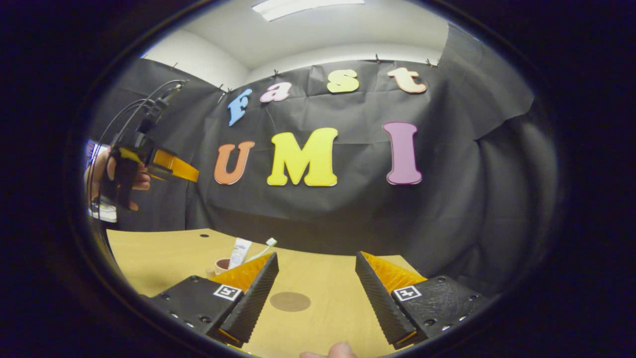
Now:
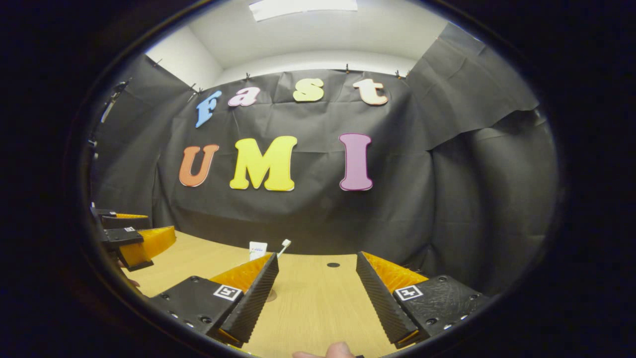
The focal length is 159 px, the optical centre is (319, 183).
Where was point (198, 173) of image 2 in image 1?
[234, 170]
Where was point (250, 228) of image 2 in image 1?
[290, 227]
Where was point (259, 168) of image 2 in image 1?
[298, 162]
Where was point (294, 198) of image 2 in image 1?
[337, 194]
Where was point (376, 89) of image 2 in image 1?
[413, 77]
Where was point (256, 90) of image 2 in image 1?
[288, 85]
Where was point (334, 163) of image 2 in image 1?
[379, 154]
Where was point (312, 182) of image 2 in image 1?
[356, 176]
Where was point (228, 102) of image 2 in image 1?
[260, 99]
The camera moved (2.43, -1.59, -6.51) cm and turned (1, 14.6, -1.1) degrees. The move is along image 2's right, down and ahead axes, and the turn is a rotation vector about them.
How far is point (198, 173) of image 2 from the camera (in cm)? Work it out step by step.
Same point in image 1: (234, 170)
Lens distortion: too large to triangulate
Depth: about 83.8 cm
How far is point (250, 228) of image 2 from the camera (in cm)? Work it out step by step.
Same point in image 1: (290, 227)
Lens distortion: too large to triangulate
Depth: about 74.6 cm
